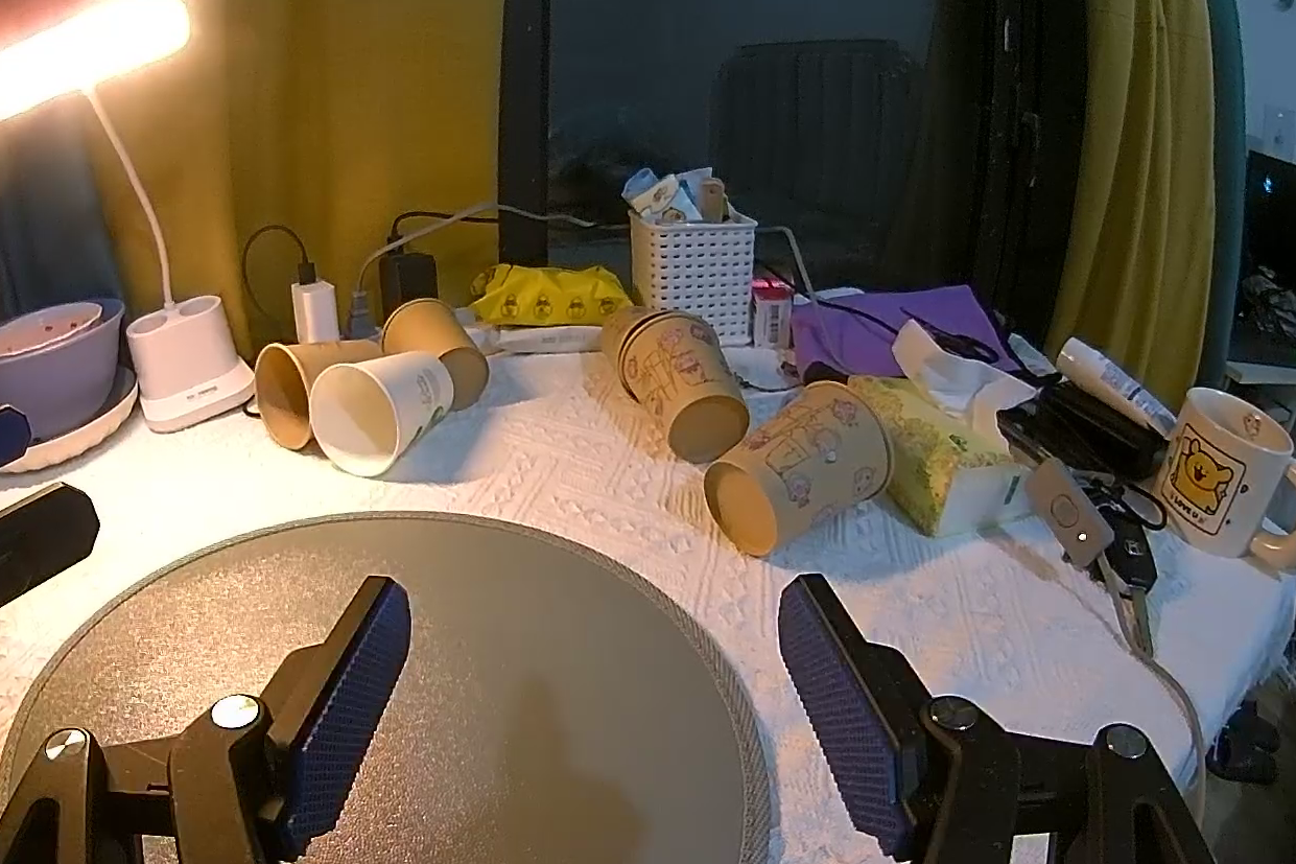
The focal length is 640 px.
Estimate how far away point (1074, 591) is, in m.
0.26
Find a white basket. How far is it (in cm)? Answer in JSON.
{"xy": [693, 267], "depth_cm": 53.9}
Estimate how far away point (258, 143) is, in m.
0.45
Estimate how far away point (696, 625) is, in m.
0.27
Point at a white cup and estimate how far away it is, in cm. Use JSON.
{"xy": [369, 410], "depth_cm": 37.1}
